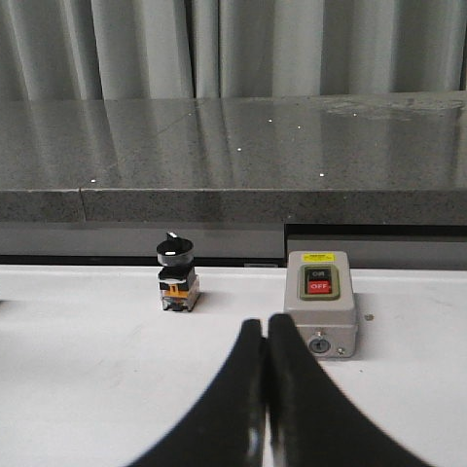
### Teleop here, how wide is the grey switch box located at (320, 306) so I can set the jaws? No need to be exact.
6 centimeters, roughly.

